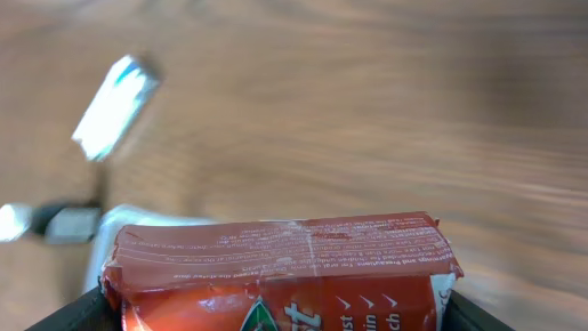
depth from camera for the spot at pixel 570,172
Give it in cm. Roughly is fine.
26 centimeters from the camera.
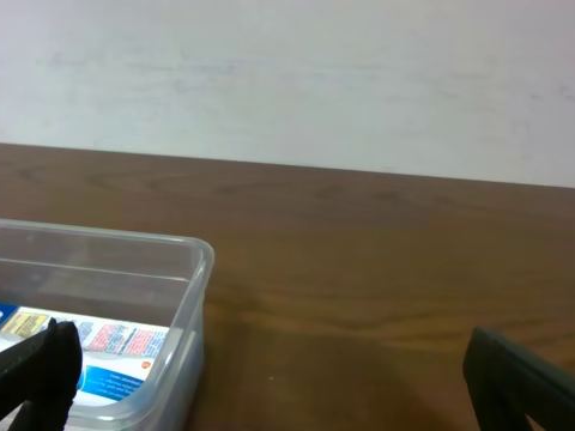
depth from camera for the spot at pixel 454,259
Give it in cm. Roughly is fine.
42 centimeters from the camera.
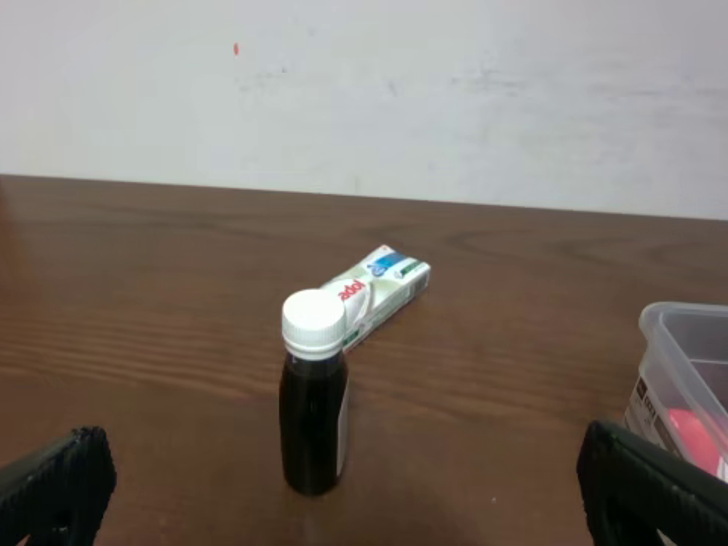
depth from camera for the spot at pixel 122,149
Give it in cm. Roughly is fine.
61 centimeters from the camera.
